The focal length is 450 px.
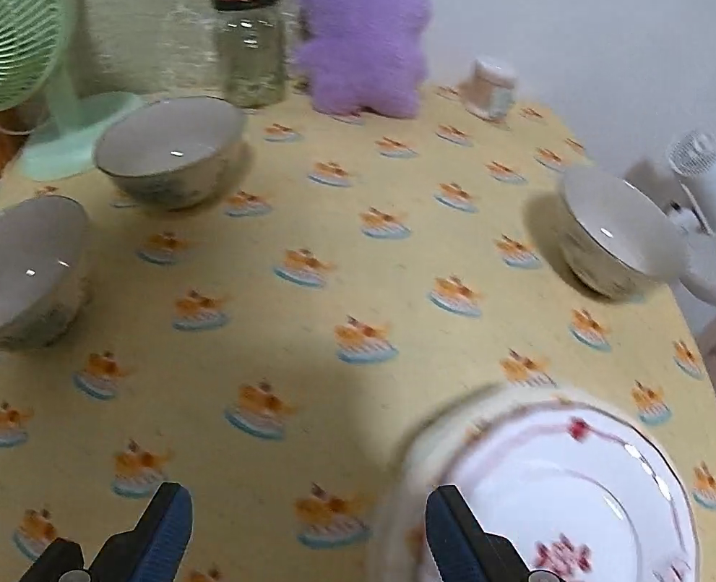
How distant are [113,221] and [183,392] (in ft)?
0.628

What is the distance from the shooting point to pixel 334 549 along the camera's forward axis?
0.208 meters

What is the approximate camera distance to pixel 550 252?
37.0 cm

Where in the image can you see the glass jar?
(248, 47)

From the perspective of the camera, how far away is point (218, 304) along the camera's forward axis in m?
0.302

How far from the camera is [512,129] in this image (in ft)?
1.648

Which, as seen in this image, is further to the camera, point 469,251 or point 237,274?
point 469,251

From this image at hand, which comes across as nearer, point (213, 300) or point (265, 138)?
point (213, 300)

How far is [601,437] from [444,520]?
0.170 m

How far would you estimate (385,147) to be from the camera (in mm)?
439

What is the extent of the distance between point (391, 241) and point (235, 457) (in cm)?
20.3

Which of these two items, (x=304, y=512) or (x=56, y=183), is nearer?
(x=304, y=512)

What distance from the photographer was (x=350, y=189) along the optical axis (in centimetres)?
39.1

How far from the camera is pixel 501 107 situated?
49.9 centimetres

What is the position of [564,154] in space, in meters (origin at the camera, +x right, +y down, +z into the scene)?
(0.251, -0.175, 0.486)

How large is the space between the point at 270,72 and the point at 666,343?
1.559 feet

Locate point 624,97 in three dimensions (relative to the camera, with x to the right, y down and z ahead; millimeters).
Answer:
(426, -328, 572)

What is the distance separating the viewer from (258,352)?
0.280m
